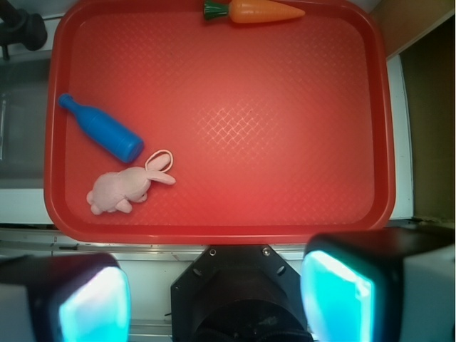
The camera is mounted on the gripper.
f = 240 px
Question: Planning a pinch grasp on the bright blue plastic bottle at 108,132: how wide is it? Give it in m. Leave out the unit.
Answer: 0.032

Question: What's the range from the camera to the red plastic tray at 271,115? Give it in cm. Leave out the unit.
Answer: 28.6

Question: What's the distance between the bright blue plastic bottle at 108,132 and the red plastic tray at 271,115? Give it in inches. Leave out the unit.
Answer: 7.5

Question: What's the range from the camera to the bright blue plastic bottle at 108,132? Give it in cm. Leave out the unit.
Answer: 25.1

